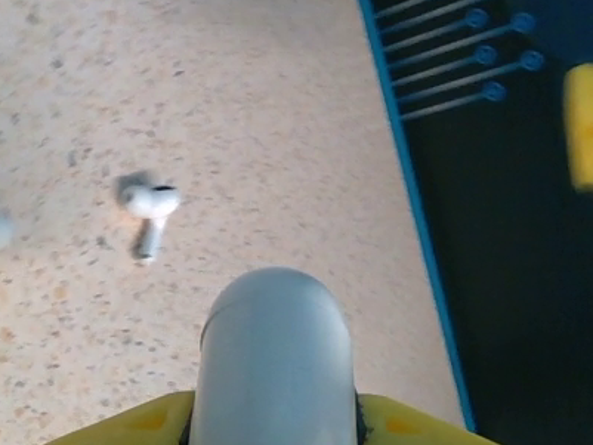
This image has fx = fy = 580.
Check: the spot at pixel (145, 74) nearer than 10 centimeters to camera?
no

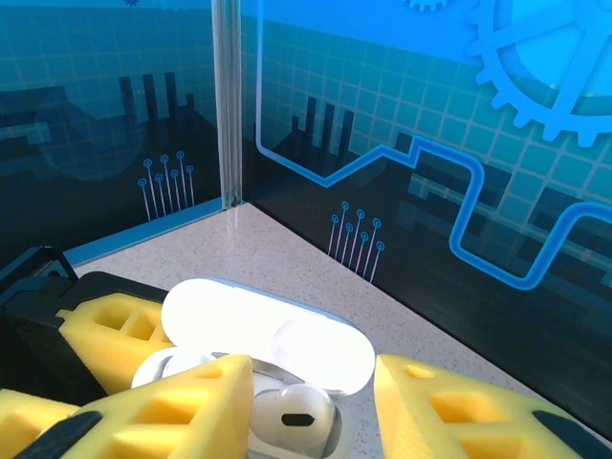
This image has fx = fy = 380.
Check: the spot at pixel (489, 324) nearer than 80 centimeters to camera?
yes

